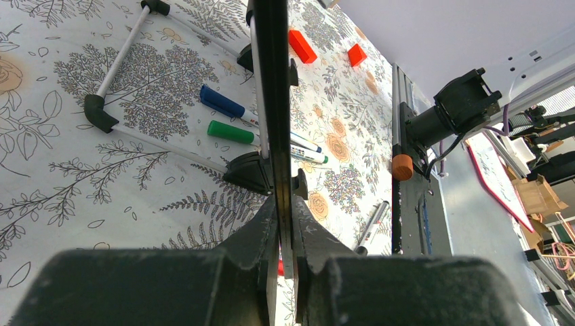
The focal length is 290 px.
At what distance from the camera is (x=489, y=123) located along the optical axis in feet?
1.69

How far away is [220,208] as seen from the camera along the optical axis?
8.39 inches

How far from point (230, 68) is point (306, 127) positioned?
0.350ft

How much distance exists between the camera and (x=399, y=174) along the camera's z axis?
0.43m

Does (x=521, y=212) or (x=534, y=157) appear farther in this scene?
(x=534, y=157)

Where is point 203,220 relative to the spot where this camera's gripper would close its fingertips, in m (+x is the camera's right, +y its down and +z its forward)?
(-0.056, 0.018, 0.051)

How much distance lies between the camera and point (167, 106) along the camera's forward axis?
0.23 metres

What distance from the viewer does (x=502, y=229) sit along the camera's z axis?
0.69 meters

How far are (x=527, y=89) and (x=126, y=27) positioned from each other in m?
0.55

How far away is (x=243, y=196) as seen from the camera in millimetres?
232

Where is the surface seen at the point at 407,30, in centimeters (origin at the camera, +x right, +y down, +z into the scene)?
(30.3, -34.4, 73.6)

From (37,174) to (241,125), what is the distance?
15.4 cm

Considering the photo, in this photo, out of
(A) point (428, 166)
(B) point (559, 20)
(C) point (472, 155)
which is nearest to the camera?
(A) point (428, 166)

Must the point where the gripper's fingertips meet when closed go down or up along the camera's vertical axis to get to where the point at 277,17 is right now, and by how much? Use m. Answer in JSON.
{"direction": "up", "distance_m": 0.043}

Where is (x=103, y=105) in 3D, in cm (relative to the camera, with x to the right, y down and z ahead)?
(-12.3, -4.0, 19.1)

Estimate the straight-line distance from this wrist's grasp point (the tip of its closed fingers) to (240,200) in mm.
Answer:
87

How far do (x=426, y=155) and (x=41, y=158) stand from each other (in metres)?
0.55

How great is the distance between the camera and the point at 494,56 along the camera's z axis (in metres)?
0.73

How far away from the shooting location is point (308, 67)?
1.397 feet

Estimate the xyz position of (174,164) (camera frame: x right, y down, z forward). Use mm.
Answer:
(-81, -1, 205)

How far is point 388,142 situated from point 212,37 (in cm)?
32.3

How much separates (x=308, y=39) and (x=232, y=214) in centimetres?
36.4

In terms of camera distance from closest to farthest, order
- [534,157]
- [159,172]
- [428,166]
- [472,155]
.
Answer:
[159,172]
[428,166]
[472,155]
[534,157]

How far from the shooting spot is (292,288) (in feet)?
0.72

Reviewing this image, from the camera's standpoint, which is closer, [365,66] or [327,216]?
[327,216]

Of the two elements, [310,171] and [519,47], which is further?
[519,47]

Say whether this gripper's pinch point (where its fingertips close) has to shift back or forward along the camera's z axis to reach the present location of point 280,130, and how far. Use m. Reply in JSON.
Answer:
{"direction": "back", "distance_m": 0.082}
